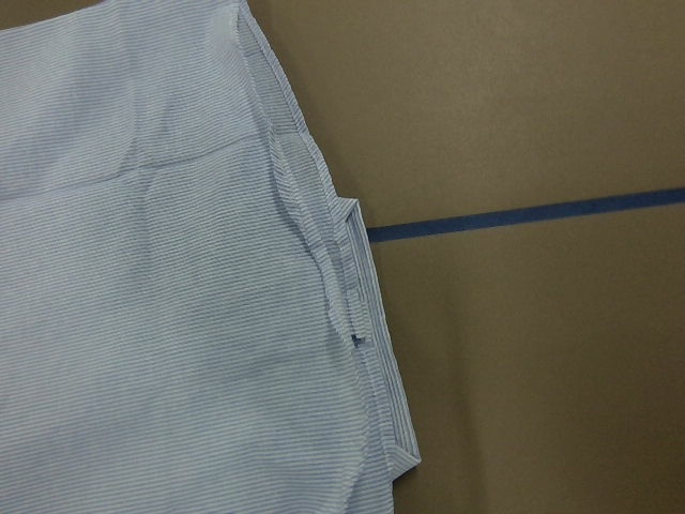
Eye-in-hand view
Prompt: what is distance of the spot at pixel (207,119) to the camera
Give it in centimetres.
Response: 35.0 cm.

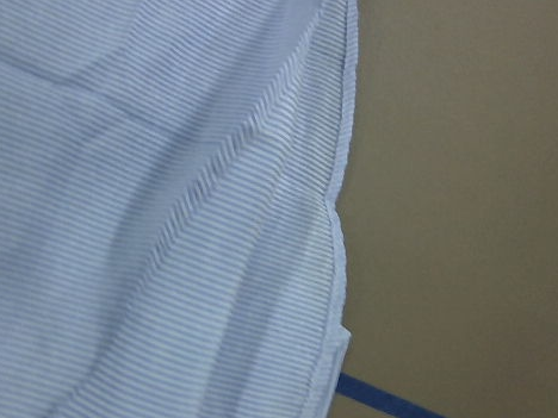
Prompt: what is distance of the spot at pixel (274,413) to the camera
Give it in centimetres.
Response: 24.3 cm.

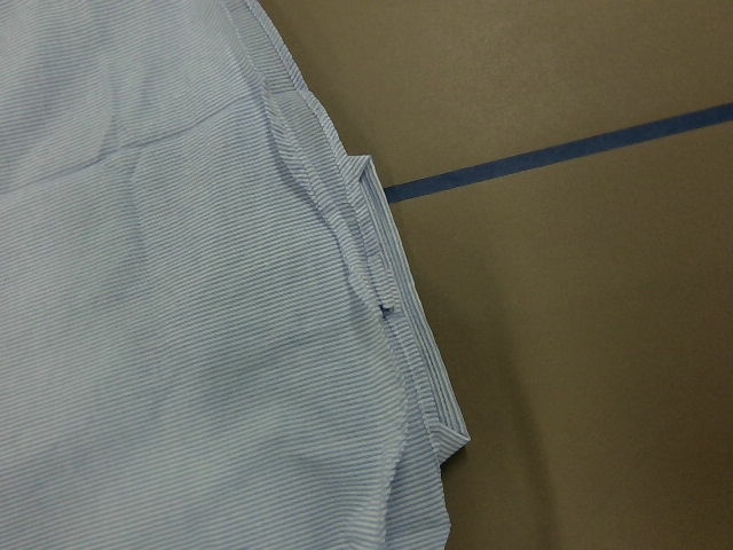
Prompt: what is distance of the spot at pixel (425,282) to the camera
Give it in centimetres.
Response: 29.1 cm.

